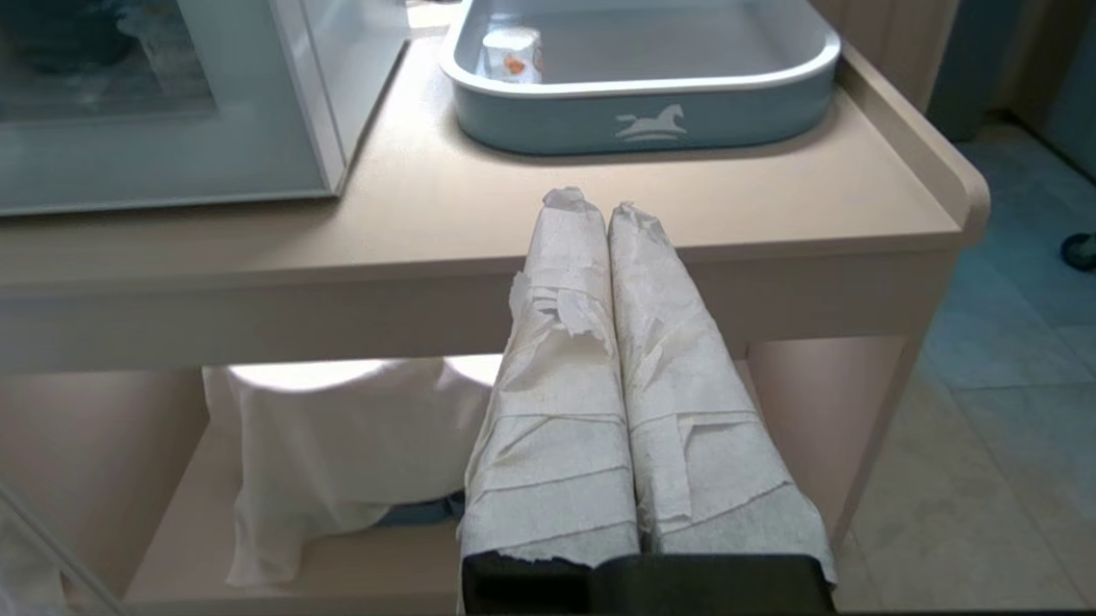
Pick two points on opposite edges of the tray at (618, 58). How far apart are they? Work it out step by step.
Real size ~ 33.0 cm
Endpoints: (441, 67), (840, 48)
Apparent size = sqrt((840 - 441)**2 + (67 - 48)**2) = 399 px
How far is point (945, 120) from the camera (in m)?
2.071
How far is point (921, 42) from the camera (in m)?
1.055
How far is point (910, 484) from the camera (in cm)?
127.2
